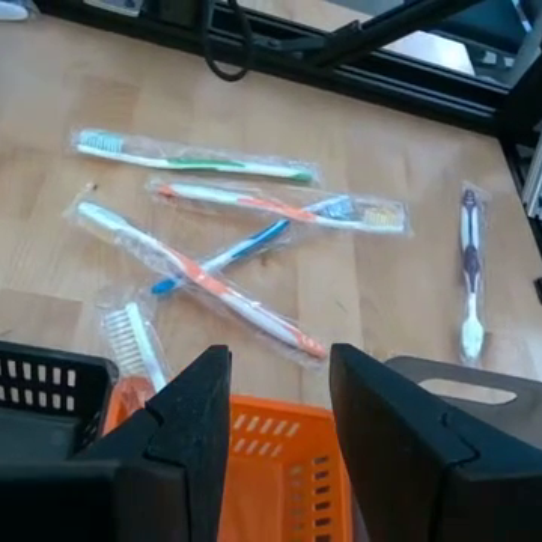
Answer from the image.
After going 4 cm forward, am I still short of the orange-accented toothbrush near (136, 345)? Reply YES or NO. -> YES.
Which way should the end effector shift to line up with the orange-accented toothbrush near (136, 345), left or right? -> The answer is left.
How far must the fingertips go to be at the purple wrapped toothbrush near (470, 271), in cm? -> My estimate: 32.5 cm.
